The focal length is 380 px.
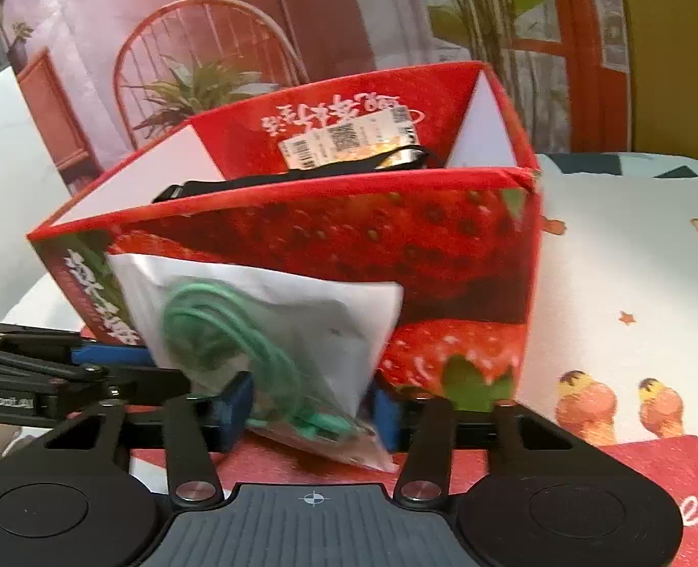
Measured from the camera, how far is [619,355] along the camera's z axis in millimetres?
182

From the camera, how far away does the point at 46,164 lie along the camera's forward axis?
2.896 feet

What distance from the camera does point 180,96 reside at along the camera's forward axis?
602 millimetres

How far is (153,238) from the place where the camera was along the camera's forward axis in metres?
0.16

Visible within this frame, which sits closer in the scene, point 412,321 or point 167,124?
point 412,321

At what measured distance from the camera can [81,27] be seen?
0.51 meters

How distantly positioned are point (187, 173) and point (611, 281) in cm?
39.3

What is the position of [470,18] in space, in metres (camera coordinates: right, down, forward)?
(0.181, -0.367, 0.424)

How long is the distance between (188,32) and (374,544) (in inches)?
28.16

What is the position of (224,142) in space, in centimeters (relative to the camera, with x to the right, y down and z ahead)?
(-13.0, -15.1, 37.4)

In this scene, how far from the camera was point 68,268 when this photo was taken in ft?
0.68

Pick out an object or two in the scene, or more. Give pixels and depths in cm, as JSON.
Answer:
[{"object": "worktop", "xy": [635, 289], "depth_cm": 21.4}]

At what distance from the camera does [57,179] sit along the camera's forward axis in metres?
0.92

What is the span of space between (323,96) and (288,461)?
29.4 cm

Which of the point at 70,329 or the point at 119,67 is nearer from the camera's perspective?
the point at 70,329

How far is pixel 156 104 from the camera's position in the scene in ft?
2.03

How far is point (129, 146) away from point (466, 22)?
699mm

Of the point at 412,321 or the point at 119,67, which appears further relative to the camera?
the point at 119,67
